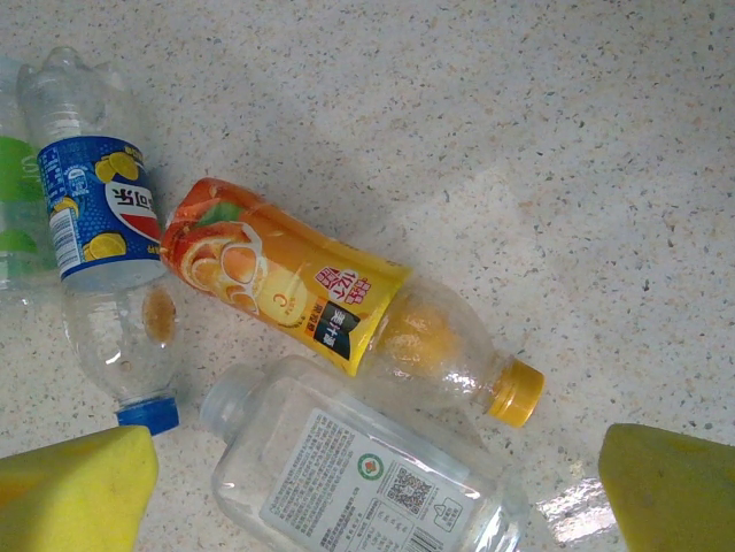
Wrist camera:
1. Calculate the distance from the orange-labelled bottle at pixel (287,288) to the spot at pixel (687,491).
17.4 centimetres
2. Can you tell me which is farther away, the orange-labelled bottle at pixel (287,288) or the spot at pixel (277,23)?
the spot at pixel (277,23)
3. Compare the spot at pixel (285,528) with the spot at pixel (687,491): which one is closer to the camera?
the spot at pixel (687,491)
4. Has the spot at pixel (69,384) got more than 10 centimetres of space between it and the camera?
yes
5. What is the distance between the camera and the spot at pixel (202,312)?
28.7 centimetres
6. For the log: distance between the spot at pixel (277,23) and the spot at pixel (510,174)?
18.6 centimetres
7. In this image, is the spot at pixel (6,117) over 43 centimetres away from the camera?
no
